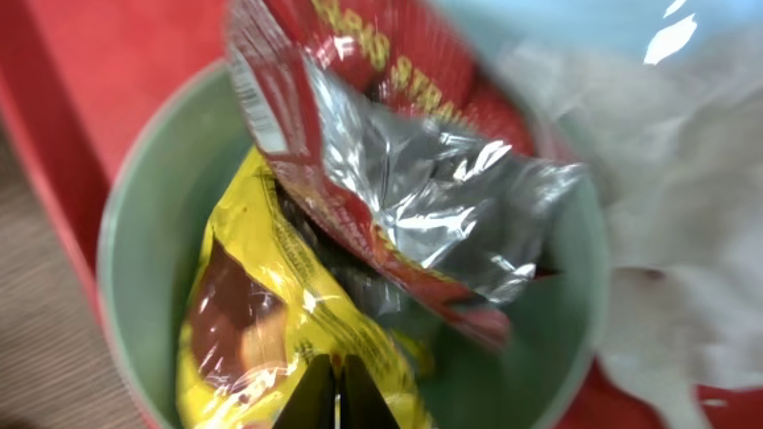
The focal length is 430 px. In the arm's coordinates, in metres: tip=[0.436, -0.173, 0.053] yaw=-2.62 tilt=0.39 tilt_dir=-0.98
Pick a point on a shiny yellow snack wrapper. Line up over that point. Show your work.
Shiny yellow snack wrapper: pixel (275, 316)
Spot straight below the gripper: (343, 309)
Offset right in the image ≈ -0.015 m
Offset up in the image ≈ 0.011 m
Image right, in the arm's axes = (cos(yaw), sin(yaw)) = (cos(-2.62), sin(-2.62)) = (-0.867, -0.498)
Image up, in the arm's axes = (-sin(yaw), cos(yaw)) = (0.498, -0.867)
Move = offset right × image right + offset up × image up = -0.015 × (-0.867, -0.498) + 0.011 × (0.498, -0.867) = (0.018, -0.002) m
Target = tip + move = (0.436, -0.173) + (0.018, -0.002) = (0.454, -0.175) m
Distance to move = √(0.018² + (-0.002)²) = 0.018 m
Lined up before the move (within 0.02 m)? 0.018 < 0.02, so yes
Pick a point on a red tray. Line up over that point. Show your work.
Red tray: pixel (86, 52)
Spot straight below the gripper: (343, 309)
Offset right in the image ≈ -0.087 m
Offset up in the image ≈ 0.087 m
Image right, in the arm's axes = (cos(yaw), sin(yaw)) = (cos(-2.62), sin(-2.62)) = (-0.867, -0.498)
Image up, in the arm's axes = (-sin(yaw), cos(yaw)) = (0.498, -0.867)
Move = offset right × image right + offset up × image up = -0.087 × (-0.867, -0.498) + 0.087 × (0.498, -0.867) = (0.119, -0.032) m
Target = tip + move = (0.436, -0.173) + (0.119, -0.032) = (0.555, -0.205) m
Distance to move = √(0.119² + (-0.032)²) = 0.123 m
Lined up before the move (within 0.02 m)? 0.123 ≥ 0.02, so no
